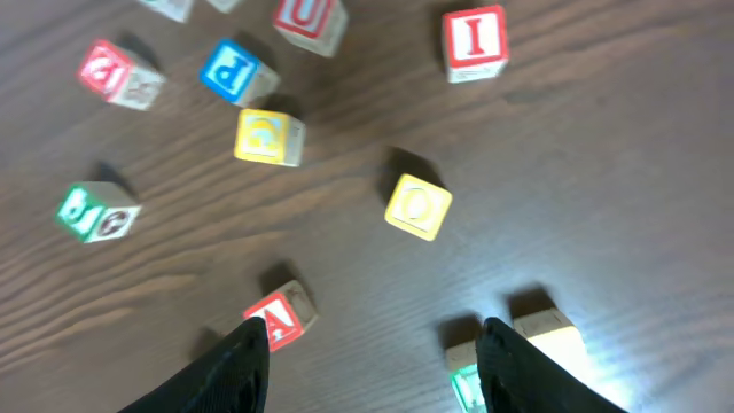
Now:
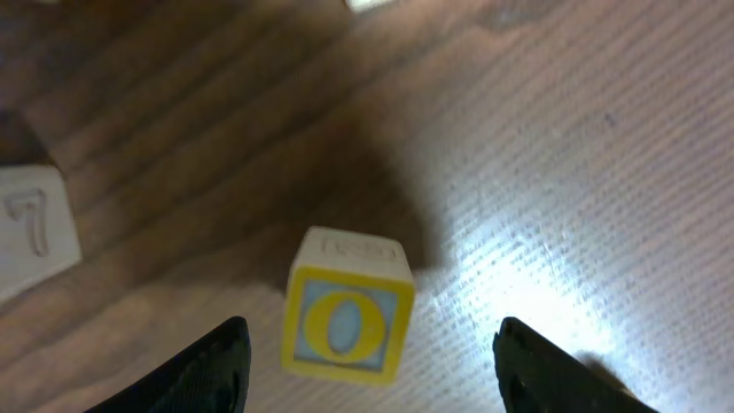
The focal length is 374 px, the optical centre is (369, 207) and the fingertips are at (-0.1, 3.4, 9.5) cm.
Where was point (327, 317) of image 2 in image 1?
[410, 200]
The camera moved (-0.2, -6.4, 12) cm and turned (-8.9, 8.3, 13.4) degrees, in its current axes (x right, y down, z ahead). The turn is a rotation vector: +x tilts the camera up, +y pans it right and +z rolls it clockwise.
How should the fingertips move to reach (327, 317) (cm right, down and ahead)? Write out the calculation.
Match in image 1: (410, 200)
Lens distortion: small
With the camera's turn undone = (410, 200) rotated by (8.9, -8.3, -13.4) degrees = (347, 139)
Disparity in y = 139 - 317 = -178 px
Pixels from centre = 139 - 207 = -68 px
Depth = (focal length · move down - pixels from centre · move ahead) / disparity = (374 · (-6.4) - (-68) · 12) / (-178) = (-2393.6 - (-816)) / (-178) = -1577.6 / (-178) = 8.9 cm
Right of the camera = (x - centre x) · depth / focal length = (327 - 369) · 8.9 / 374 = -1.0 cm
Down from the camera = (y - centre y) · depth / focal length = (317 - 207) · 8.9 / 374 = 2.6 cm
Offset = (right, down, depth) - fingertips = (-1.0, 2.6, 8.9) - (-0.1, 3.4, 9.5) = (-0.9, -0.8, -0.6) cm
Would closing now pinch that exact spot? yes
